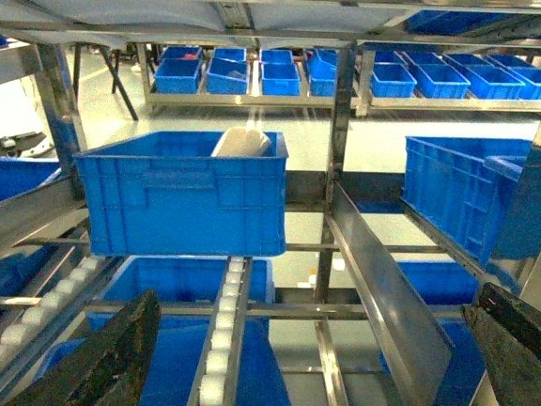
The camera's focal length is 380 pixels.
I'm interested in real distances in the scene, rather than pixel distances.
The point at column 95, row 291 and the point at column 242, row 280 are 225 millimeters apart.
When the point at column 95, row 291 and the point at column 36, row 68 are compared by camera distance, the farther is the point at column 36, row 68.
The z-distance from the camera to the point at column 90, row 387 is 70 millimeters.
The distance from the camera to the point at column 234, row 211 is 586 millimeters.
